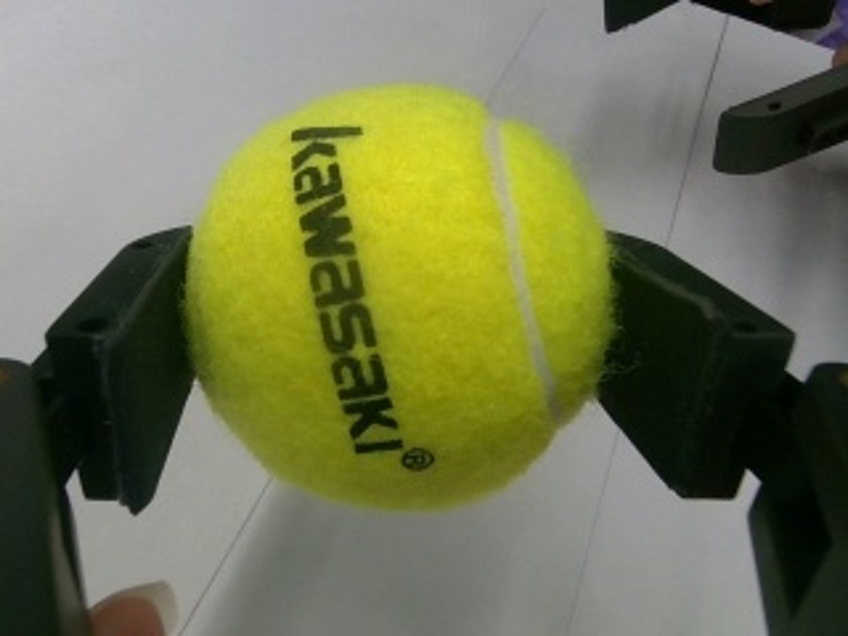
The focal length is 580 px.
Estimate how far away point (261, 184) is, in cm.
8.1
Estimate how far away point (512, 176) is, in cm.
7.9
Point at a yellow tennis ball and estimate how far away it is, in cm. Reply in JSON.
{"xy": [398, 276], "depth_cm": 7.5}
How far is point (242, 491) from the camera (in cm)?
16.4
